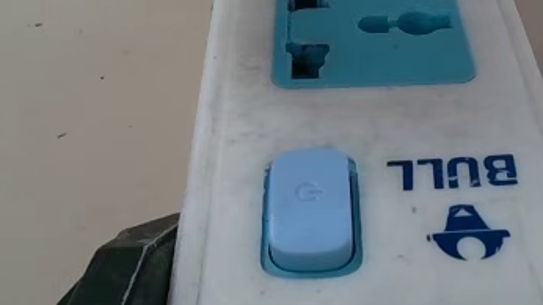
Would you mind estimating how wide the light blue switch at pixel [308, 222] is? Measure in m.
My estimate is 0.010m.
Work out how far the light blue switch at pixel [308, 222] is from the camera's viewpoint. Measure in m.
It's about 0.074m away.
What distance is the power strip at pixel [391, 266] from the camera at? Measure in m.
0.073m.
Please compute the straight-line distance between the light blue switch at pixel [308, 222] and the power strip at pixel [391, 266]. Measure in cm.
Somewhere around 1.1cm.
